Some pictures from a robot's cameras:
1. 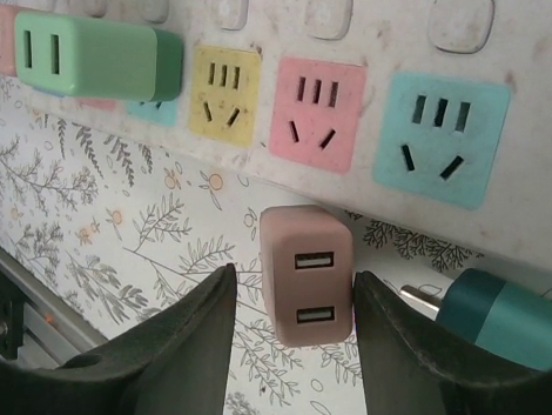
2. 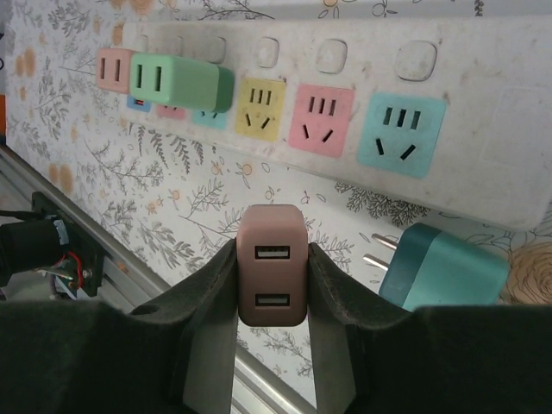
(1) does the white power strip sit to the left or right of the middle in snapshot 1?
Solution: right
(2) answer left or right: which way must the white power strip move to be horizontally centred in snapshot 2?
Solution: left
